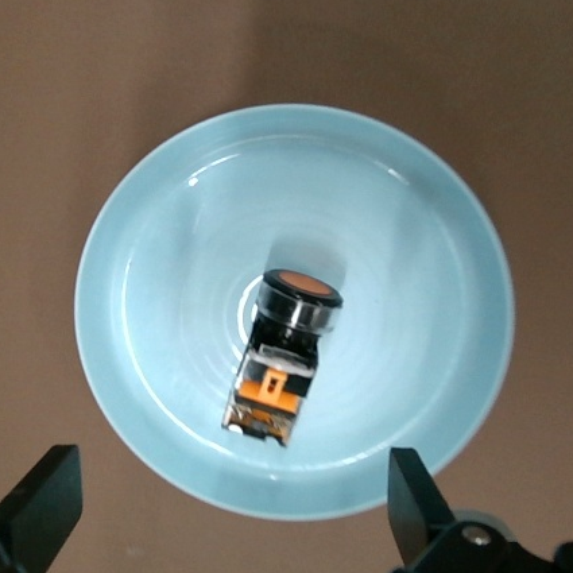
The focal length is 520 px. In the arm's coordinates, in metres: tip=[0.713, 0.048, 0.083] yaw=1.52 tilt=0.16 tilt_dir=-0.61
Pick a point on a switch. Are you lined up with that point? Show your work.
Switch: pixel (285, 356)
Going straight down, the gripper lands at: (253, 404)
Offset right in the image ≈ 0.013 m
Offset up in the image ≈ 0.021 m
Image right, in the arm's axes = (cos(yaw), sin(yaw)) = (cos(1.52), sin(1.52)) = (0.051, 0.999)
Image up, in the arm's axes = (-sin(yaw), cos(yaw)) = (-0.999, 0.051)
Move = offset right × image right + offset up × image up = 0.013 × (0.051, 0.999) + 0.021 × (-0.999, 0.051) = (-0.020, 0.014) m
Goal = tip + move = (0.713, 0.048) + (-0.020, 0.014) = (0.693, 0.062) m
Distance to move = √((-0.020)² + 0.014²) = 0.024 m
Lined up (within 0.02 m)? 0.024 ≥ 0.02, so no
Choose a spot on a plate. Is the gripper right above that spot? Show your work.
Plate: pixel (144, 220)
Going straight down, the gripper lands at: (253, 404)
Offset right in the image ≈ -0.048 m
Offset up in the image ≈ 0.073 m
Image right, in the arm's axes = (cos(yaw), sin(yaw)) = (cos(1.52), sin(1.52)) = (0.051, 0.999)
Image up, in the arm's axes = (-sin(yaw), cos(yaw)) = (-0.999, 0.051)
Move = offset right × image right + offset up × image up = -0.048 × (0.051, 0.999) + 0.073 × (-0.999, 0.051) = (-0.075, -0.044) m
Goal = tip + move = (0.713, 0.048) + (-0.075, -0.044) = (0.638, 0.004) m
Distance to move = √((-0.075)² + (-0.044)²) = 0.087 m
Lined up (within 0.02 m)? 0.087 ≥ 0.02, so no
